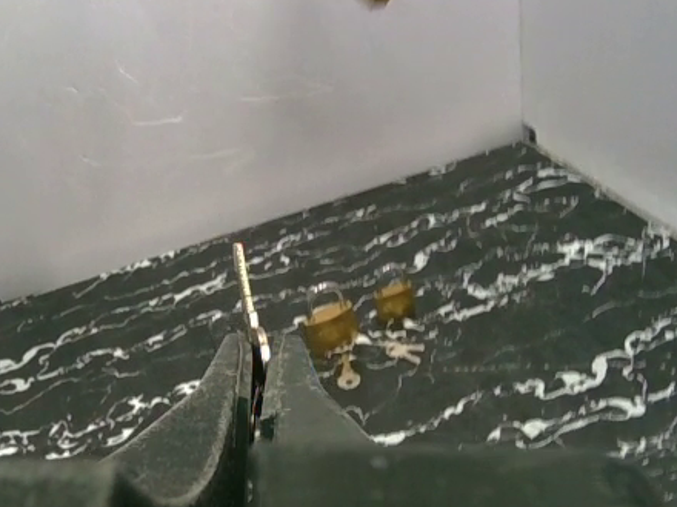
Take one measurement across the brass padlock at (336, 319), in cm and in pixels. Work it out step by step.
Physical size ≈ 4.6 cm
Endpoints: (306, 319), (356, 319)
Size in the image = 356 − 306 = 50 px
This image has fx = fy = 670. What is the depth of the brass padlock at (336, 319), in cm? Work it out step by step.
Depth = focal length × physical size / size in the image = 670 × 4.6 / 50 = 61.6 cm
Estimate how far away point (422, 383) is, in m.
0.564
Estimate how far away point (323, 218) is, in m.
0.814
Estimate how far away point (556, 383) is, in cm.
53.7
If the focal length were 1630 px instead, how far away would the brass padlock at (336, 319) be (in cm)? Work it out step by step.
Depth = focal length × physical size / size in the image = 1630 × 4.6 / 50 = 150.0 cm
